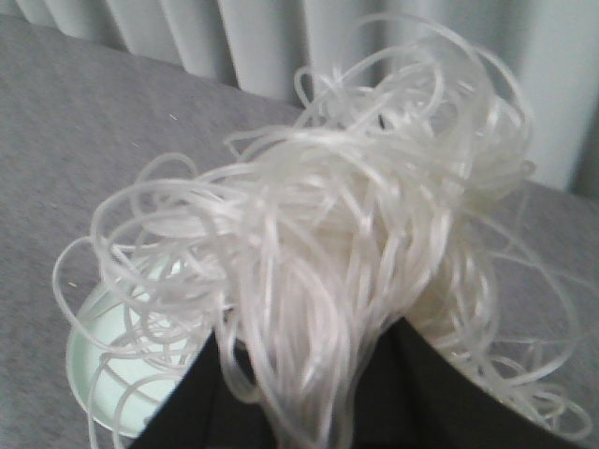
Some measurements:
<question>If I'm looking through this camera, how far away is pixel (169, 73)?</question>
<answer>around 27.1 in</answer>
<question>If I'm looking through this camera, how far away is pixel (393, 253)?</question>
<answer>around 4.0 in</answer>
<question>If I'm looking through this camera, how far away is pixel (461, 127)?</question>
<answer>around 5.7 in</answer>
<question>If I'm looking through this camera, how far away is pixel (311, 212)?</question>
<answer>around 4.2 in</answer>
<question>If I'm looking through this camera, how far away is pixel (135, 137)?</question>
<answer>around 23.6 in</answer>
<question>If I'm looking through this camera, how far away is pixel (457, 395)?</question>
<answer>around 3.0 in</answer>
